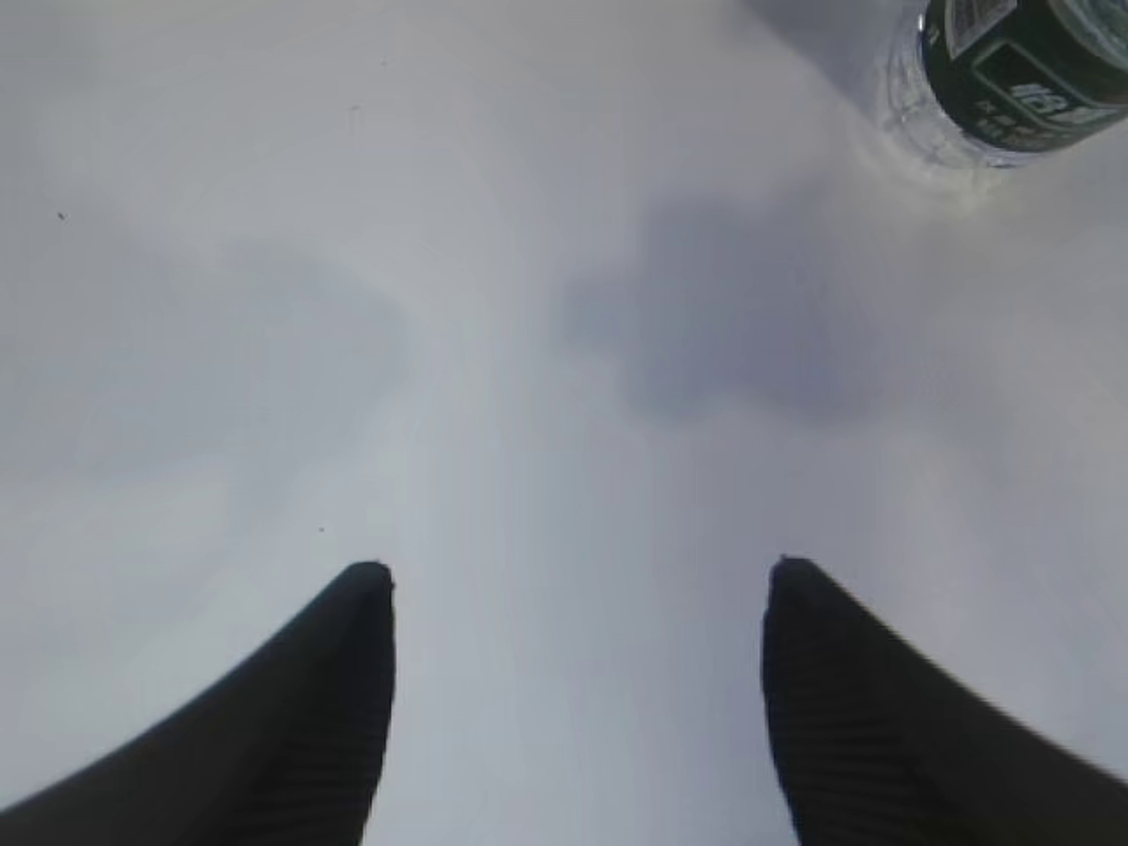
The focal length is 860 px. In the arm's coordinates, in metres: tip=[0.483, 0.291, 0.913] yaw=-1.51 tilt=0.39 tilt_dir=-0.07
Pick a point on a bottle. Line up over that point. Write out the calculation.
Bottle: at (1019, 73)
Where the gripper would land: (548, 509)
Gap right in the image ≈ 0.107 m
Gap up in the image ≈ 0.110 m
Image right, in the arm's axes = (cos(yaw), sin(yaw)) = (cos(-1.51), sin(-1.51)) = (0.061, -0.998)
Image up, in the arm's axes = (-sin(yaw), cos(yaw)) = (0.998, 0.061)
Move = gap right × image right + gap up × image up = 0.107 × (0.061, -0.998) + 0.110 × (0.998, 0.061) = (0.116, -0.100) m
New position = tip + move = (0.483, 0.291) + (0.116, -0.100) = (0.599, 0.191) m
Distance to move = √(0.116² + (-0.100)²) = 0.153 m
Lined up to begin with (within 0.02 m)? 0.153 ≥ 0.02, so no
